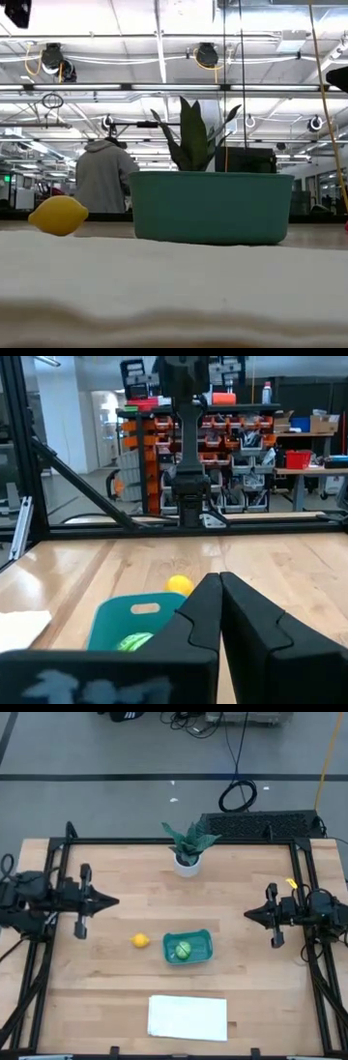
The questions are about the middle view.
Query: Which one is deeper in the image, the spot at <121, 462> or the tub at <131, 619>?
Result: the spot at <121, 462>
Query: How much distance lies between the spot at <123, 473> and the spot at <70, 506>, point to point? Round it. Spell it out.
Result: one hundred thirty-one centimetres
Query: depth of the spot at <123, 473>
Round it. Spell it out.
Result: two hundred sixty-eight centimetres
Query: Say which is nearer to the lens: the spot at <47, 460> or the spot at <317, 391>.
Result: the spot at <47, 460>
